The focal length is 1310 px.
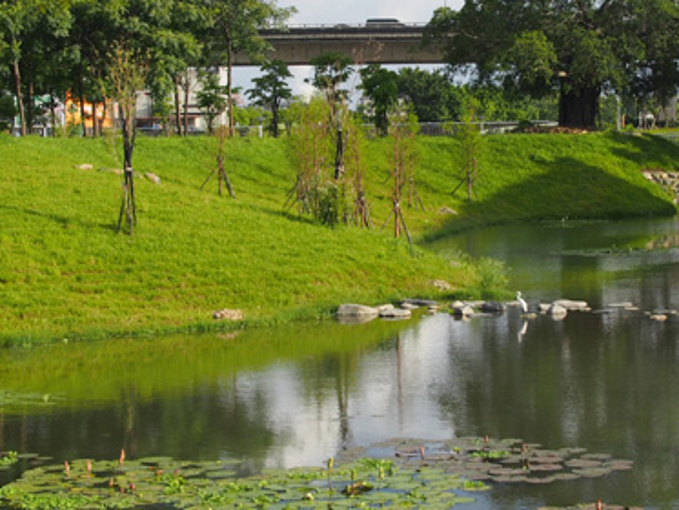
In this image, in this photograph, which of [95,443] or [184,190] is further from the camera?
[184,190]

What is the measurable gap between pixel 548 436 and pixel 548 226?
40.3m

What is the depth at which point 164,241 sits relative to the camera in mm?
31659

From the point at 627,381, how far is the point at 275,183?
34.3 metres

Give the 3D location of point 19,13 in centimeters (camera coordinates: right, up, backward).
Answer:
(-1148, 870, -4773)

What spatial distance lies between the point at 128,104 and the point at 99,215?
2.85m

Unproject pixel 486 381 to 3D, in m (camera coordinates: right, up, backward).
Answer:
(2.47, -2.12, -21.93)

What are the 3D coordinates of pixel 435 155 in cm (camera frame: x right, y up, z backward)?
(477, 491, -6446)

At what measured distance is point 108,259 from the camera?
30.2 m

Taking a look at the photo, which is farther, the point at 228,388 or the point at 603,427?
the point at 228,388

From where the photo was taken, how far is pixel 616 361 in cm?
2366

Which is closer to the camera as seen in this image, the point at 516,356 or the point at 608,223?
the point at 516,356

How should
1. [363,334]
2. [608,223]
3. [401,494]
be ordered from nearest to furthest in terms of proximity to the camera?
[401,494], [363,334], [608,223]

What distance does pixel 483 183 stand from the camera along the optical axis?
6347 cm

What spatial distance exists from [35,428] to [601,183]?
5028 centimetres

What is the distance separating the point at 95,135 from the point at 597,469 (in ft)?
148

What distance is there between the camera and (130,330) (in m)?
27.1

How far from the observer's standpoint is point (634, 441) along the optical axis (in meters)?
17.5

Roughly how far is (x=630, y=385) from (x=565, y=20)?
4893 cm

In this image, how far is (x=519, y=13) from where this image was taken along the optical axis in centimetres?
6790

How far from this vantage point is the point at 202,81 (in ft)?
233

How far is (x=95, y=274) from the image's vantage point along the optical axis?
29.5 meters

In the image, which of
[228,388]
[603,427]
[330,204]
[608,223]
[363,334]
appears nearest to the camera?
[603,427]
